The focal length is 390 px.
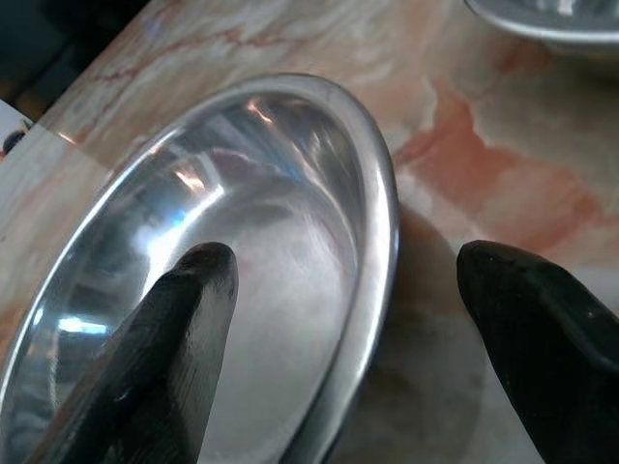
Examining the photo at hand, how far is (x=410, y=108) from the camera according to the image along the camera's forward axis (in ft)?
0.542

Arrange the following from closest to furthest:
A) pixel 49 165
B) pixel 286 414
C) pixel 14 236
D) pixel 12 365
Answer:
pixel 286 414
pixel 12 365
pixel 14 236
pixel 49 165

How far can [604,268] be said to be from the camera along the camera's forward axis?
3.75 inches

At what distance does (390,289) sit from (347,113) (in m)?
0.059

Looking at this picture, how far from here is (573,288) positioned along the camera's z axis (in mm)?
69

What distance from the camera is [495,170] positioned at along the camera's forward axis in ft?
0.418

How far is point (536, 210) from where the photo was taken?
0.113 meters

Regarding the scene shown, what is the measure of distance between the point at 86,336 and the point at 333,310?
0.400 ft

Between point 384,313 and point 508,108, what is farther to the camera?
point 508,108

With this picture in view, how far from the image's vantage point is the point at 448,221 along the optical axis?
0.127 m

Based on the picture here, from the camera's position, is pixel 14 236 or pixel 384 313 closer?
pixel 384 313

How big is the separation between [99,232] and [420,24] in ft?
0.610

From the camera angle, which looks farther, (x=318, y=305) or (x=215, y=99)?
(x=215, y=99)

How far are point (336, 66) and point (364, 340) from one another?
18.2 cm

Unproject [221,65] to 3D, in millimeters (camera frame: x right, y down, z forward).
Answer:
(-73, -136, 321)

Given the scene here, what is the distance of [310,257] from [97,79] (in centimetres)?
61.9

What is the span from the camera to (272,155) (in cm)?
16.0

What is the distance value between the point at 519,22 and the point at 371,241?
7.3 centimetres

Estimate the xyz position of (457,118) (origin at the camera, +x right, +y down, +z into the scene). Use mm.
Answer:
(58, -42, 148)

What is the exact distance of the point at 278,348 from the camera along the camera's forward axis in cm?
13.6

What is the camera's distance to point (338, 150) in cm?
12.4

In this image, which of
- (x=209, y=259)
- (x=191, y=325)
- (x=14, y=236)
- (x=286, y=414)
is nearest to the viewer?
(x=191, y=325)

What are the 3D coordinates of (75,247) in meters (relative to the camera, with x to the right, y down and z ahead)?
(-0.108, 0.009, 0.180)
